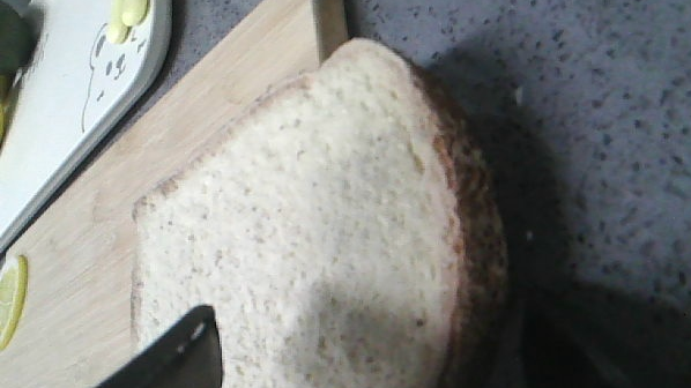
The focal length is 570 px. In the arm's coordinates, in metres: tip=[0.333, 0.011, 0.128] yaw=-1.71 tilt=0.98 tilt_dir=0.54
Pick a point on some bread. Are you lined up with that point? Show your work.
Bread: pixel (335, 226)
Going straight down, the gripper lands at: (383, 341)
Error right in the image ~ -0.014 m
Error up in the image ~ 0.028 m
Image right, in the arm's axes = (cos(yaw), sin(yaw)) = (cos(-1.71), sin(-1.71)) = (-0.139, -0.990)
Image up, in the arm's axes = (-sin(yaw), cos(yaw)) = (0.990, -0.139)
Move = error right * image right + error up * image up = -0.014 * (-0.139, -0.990) + 0.028 * (0.990, -0.139) = (0.030, 0.010) m
New position = tip + move = (0.333, 0.011) + (0.030, 0.010) = (0.363, 0.021) m
Distance to move = sqrt(0.030**2 + 0.010**2) = 0.032 m
Lined up (within 0.02 m)? 0.032 >= 0.02, so no
